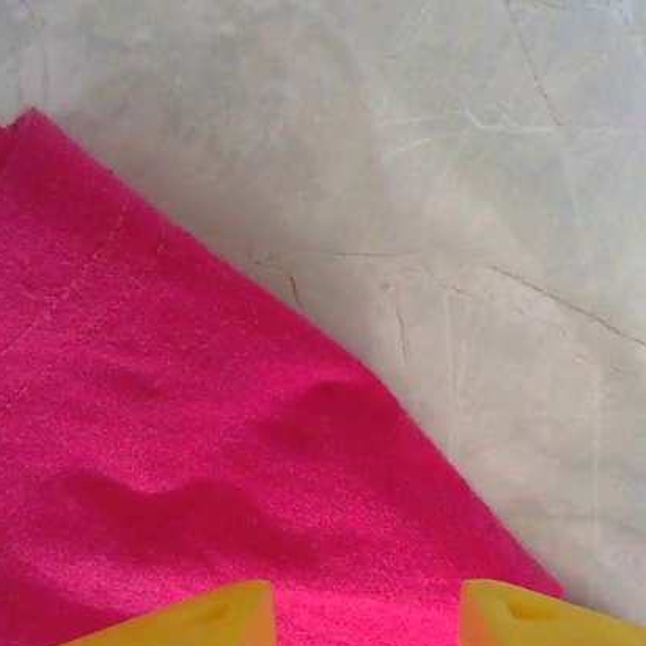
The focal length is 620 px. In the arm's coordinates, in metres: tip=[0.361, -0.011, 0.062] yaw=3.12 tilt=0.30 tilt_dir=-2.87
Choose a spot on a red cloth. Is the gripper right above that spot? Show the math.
Red cloth: at (113, 433)
Going straight down, the gripper lands at: (313, 489)
Gap right in the image ≈ -0.036 m
Gap up in the image ≈ 0.016 m
Image right, in the arm's axes = (cos(yaw), sin(yaw)) = (cos(3.12), sin(3.12)) = (-1.000, 0.022)
Image up, in the arm's axes = (-sin(yaw), cos(yaw)) = (-0.022, -1.000)
Move = gap right × image right + gap up × image up = -0.036 × (-1.000, 0.022) + 0.016 × (-0.022, -1.000) = (0.036, -0.017) m
Target = tip + move = (0.361, -0.011) + (0.036, -0.017) = (0.397, -0.028) m
Distance to move = √(0.036² + (-0.017)²) = 0.040 m
Lined up (within 0.02 m)? 0.040 ≥ 0.02, so no
